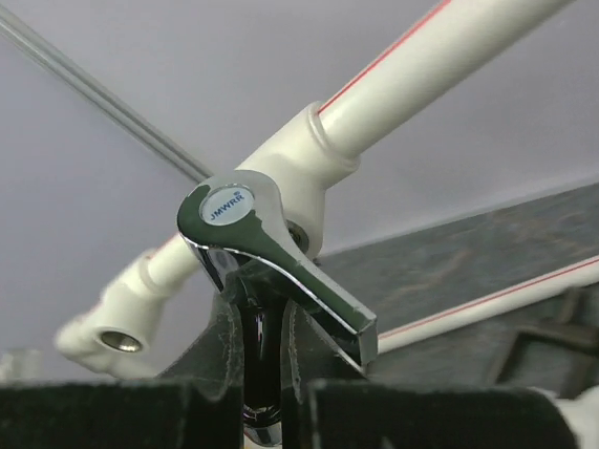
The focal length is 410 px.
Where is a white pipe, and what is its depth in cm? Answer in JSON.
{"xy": [471, 25], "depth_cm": 11.8}
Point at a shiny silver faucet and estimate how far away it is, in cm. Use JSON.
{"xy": [231, 222], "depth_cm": 13.5}
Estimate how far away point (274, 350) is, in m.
0.11
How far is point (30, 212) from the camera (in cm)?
65.5
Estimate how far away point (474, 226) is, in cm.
60.8
